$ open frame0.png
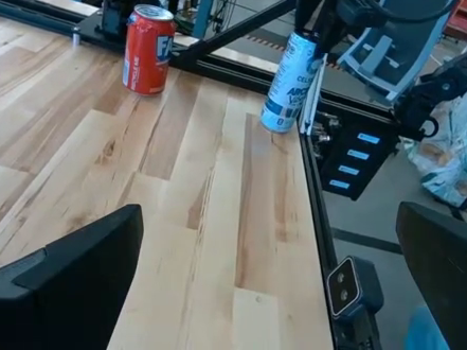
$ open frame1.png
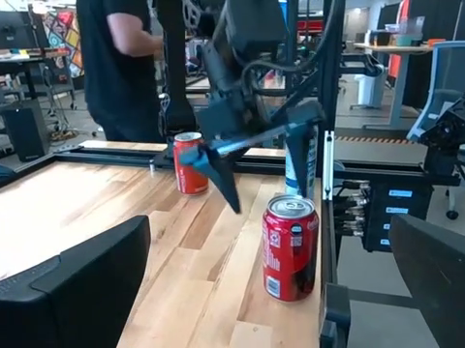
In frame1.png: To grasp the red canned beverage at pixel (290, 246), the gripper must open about 6.1 centimeters.
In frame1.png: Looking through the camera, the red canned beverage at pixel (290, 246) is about 35.5 centimeters away.
